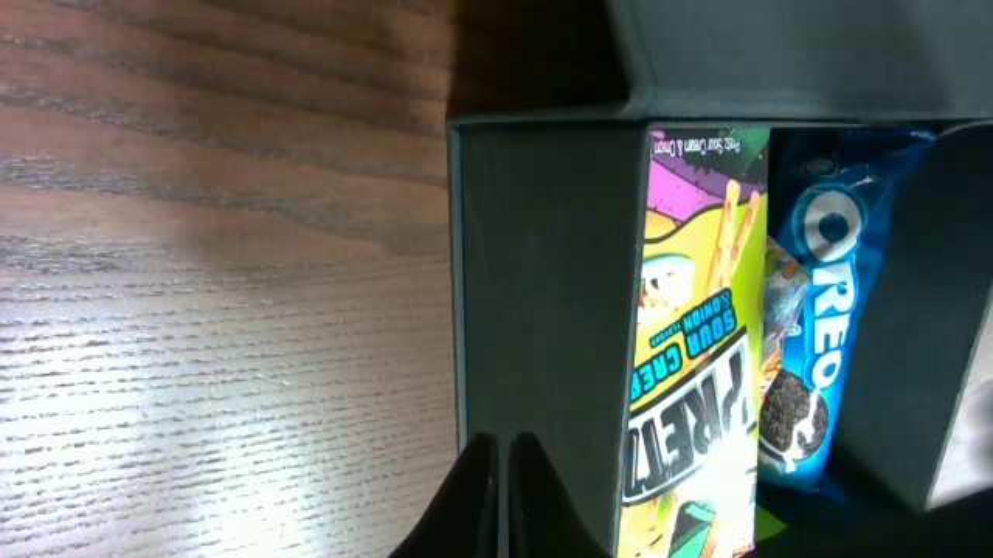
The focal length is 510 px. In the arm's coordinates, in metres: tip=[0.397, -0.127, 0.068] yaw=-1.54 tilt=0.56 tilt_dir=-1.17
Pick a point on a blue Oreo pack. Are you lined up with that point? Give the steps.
Blue Oreo pack: at (846, 168)
Where the gripper would land: (373, 329)
Offset right in the image ≈ 0.186 m
Offset up in the image ≈ 0.050 m
Image right, in the arm's axes = (cos(yaw), sin(yaw)) = (cos(-1.54), sin(-1.54)) = (0.031, -1.000)
Image up, in the arm's axes = (-sin(yaw), cos(yaw)) = (1.000, 0.031)
Move = offset right × image right + offset up × image up = 0.186 × (0.031, -1.000) + 0.050 × (1.000, 0.031) = (0.056, -0.184) m
New position = tip + move = (0.397, -0.127) + (0.056, -0.184) = (0.453, -0.311) m
Length of the move = √(0.056² + (-0.184)²) = 0.192 m
Lined up (within 0.02 m)? 0.192 ≥ 0.02, so no
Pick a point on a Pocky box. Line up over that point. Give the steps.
Pocky box: at (691, 442)
Where the gripper would land: (373, 329)
Offset right in the image ≈ 0.074 m
Offset up in the image ≈ -0.027 m
Image right, in the arm's axes = (cos(yaw), sin(yaw)) = (cos(-1.54), sin(-1.54)) = (0.031, -1.000)
Image up, in the arm's axes = (-sin(yaw), cos(yaw)) = (1.000, 0.031)
Move = offset right × image right + offset up × image up = 0.074 × (0.031, -1.000) + (-0.027) × (1.000, 0.031) = (-0.025, -0.075) m
New position = tip + move = (0.397, -0.127) + (-0.025, -0.075) = (0.372, -0.202) m
Length of the move = √((-0.025)² + (-0.075)²) = 0.079 m
Lined up already (within 0.02 m)? 0.079 ≥ 0.02, so no
